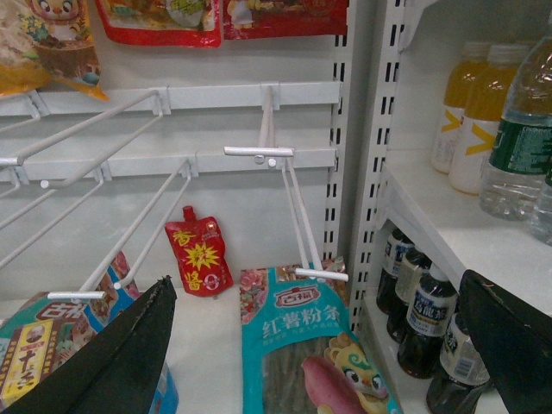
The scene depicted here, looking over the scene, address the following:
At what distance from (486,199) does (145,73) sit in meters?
0.48

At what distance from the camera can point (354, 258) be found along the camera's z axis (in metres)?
0.68

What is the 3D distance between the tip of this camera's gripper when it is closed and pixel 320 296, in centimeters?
50.2

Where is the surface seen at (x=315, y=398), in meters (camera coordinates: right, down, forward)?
(0.039, 0.224, 0.428)

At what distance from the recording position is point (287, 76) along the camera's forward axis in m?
0.50

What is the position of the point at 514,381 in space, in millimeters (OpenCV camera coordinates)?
(54, 38, 81)

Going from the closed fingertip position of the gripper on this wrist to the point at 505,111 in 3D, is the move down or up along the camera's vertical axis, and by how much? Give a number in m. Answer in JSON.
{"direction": "up", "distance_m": 0.140}

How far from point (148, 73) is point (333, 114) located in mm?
278

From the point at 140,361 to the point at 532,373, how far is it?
0.09 meters

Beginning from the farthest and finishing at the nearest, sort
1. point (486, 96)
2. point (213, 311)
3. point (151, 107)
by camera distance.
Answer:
point (213, 311) → point (151, 107) → point (486, 96)

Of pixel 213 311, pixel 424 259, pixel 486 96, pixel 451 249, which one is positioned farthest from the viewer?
pixel 213 311

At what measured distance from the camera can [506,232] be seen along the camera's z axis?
39.5cm

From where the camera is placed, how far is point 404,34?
47.7cm

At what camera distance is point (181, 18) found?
1.366 ft

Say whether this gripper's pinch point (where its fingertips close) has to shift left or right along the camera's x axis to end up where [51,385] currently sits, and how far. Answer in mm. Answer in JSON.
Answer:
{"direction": "left", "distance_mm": 51}

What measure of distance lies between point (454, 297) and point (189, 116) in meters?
0.46

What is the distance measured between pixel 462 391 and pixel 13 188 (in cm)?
72.2

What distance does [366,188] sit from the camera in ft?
2.01

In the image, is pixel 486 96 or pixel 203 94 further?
pixel 203 94

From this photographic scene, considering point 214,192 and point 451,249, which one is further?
point 214,192

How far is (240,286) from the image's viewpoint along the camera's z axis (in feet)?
2.15

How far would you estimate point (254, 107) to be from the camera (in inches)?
20.32

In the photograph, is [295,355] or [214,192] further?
[214,192]

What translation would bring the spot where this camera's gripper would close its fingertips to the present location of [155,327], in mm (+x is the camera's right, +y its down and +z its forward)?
(-40, 4, -15)

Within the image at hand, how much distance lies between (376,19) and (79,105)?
434 millimetres

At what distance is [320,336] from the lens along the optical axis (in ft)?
1.67

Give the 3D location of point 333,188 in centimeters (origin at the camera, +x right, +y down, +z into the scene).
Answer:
(8.9, -5.3, 62.2)
